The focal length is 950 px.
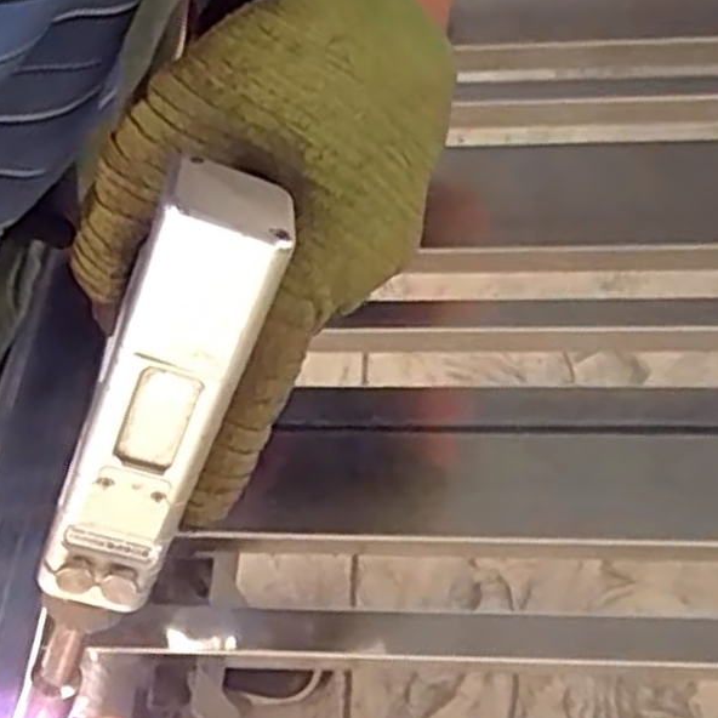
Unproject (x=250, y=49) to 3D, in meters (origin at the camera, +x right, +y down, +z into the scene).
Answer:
(-0.031, -0.088, 0.274)

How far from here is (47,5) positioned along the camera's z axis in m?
0.301

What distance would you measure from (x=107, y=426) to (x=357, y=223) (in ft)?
0.297

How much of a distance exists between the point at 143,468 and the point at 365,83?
0.418 feet

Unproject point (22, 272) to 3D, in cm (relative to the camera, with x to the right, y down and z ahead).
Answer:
(-16.4, -4.2, 46.5)

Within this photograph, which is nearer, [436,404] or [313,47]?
[313,47]

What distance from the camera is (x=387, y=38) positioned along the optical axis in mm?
280

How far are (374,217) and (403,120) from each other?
0.103 ft

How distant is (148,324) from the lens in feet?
0.794

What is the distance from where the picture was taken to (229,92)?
0.885 feet

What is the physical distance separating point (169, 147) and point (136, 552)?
4.68 inches

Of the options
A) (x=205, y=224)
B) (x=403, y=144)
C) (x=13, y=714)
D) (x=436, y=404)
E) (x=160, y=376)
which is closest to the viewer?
(x=205, y=224)

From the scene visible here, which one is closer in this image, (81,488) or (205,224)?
(205,224)

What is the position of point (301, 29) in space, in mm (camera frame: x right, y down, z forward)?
(-17, -94, 275)

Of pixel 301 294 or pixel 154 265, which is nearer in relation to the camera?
pixel 154 265

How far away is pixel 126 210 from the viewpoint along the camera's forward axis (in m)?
0.281

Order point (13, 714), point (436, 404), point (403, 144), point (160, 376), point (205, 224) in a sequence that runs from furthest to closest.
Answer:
point (436, 404) → point (13, 714) → point (403, 144) → point (160, 376) → point (205, 224)

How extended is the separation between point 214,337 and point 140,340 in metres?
0.019

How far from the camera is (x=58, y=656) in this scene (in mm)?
319

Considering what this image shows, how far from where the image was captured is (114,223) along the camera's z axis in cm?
28.4

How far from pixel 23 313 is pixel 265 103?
0.243 metres

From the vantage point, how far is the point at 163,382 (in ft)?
0.830

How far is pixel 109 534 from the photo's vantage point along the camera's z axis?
27.6 centimetres
